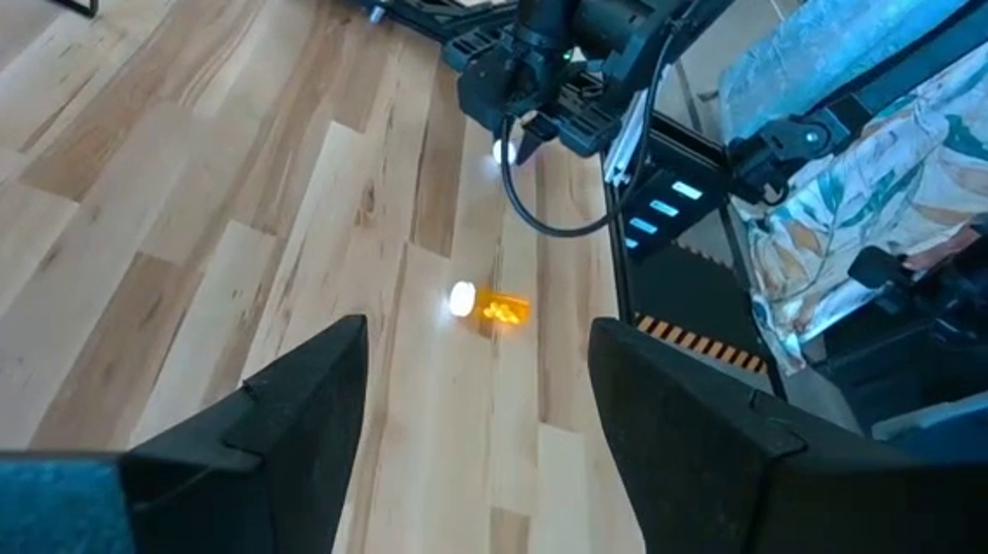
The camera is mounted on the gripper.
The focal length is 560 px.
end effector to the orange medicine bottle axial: 0.331 m
